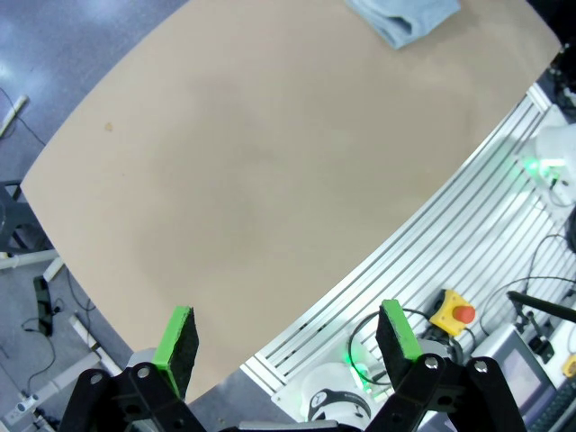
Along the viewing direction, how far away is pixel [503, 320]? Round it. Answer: ~67 cm
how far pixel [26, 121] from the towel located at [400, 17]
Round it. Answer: ~202 cm
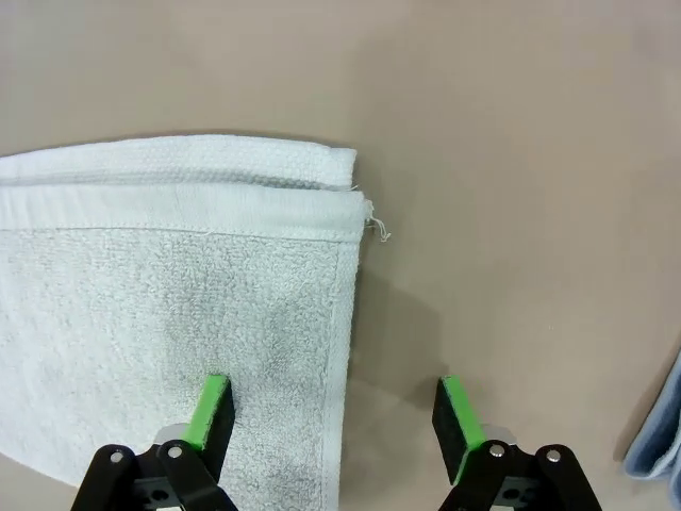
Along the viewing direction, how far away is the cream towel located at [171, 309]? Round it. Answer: ~13 cm
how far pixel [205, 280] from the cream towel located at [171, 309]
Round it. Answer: ~2 cm
